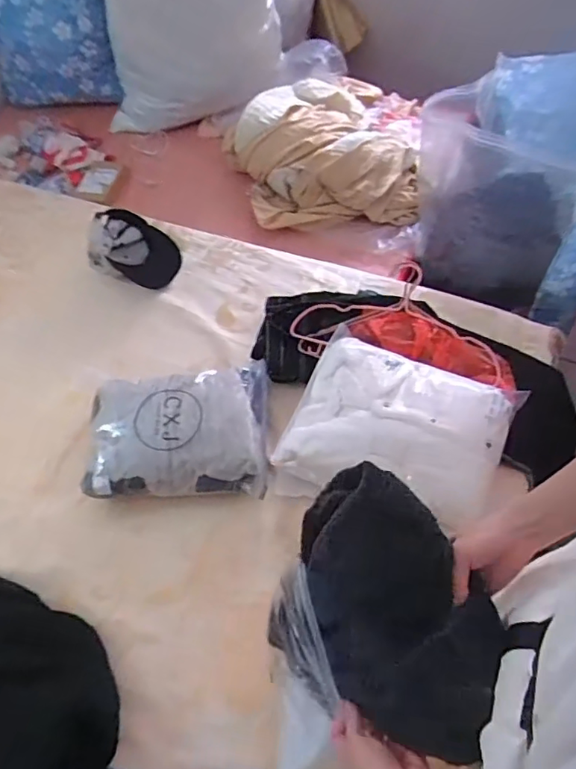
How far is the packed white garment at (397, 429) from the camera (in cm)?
96.7
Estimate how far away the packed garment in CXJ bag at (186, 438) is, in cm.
107.3
